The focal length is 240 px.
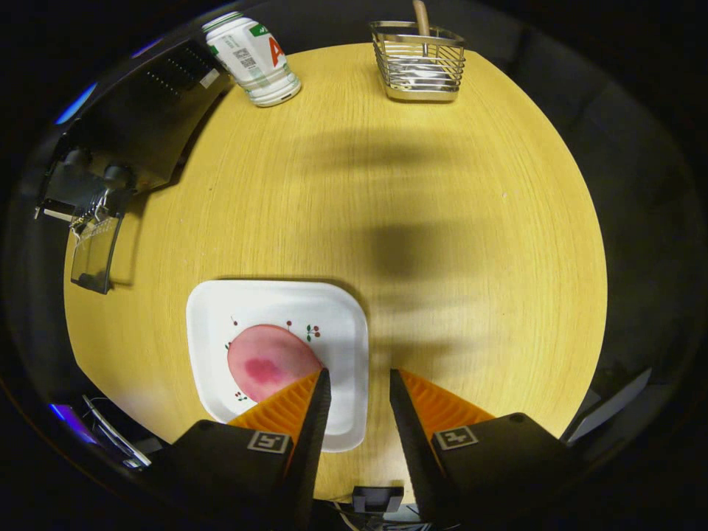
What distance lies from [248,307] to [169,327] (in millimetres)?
121

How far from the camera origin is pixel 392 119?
0.18 m

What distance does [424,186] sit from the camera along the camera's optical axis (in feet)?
0.55

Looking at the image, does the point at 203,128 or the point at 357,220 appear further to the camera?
the point at 203,128

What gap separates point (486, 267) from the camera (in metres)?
0.15

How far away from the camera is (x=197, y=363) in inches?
6.64

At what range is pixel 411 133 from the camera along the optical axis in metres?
0.17

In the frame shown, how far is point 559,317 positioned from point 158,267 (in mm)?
393

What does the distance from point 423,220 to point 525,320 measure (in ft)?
0.38

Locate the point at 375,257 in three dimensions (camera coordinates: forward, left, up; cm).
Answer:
(16.7, -1.5, 0.6)

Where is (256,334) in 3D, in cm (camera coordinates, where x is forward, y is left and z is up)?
(16.8, 7.5, -6.0)

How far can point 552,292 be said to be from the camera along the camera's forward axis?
0.14 metres

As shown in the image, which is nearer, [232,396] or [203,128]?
[232,396]

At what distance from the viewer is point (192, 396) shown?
18.5 cm

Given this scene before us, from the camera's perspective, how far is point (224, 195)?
197 millimetres

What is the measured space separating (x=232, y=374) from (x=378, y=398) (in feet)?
0.40
